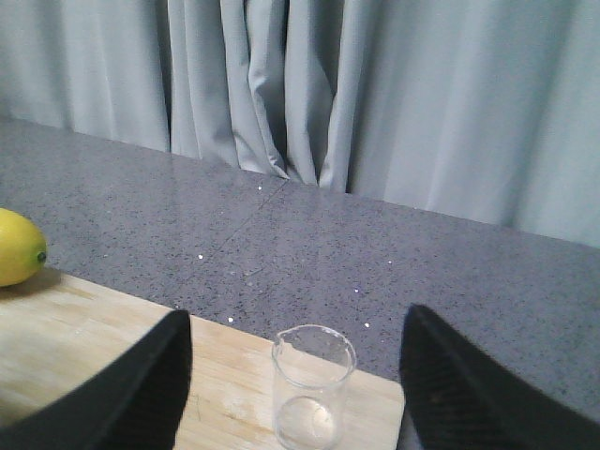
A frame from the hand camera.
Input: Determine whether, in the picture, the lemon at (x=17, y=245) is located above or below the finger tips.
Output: Above
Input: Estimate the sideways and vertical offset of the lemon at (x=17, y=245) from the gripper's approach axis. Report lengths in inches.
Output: Left by 8.6 in; down by 3.0 in
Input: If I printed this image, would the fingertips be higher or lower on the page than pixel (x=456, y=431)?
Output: Higher
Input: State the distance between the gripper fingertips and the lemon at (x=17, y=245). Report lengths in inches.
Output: Approx. 12.9 in
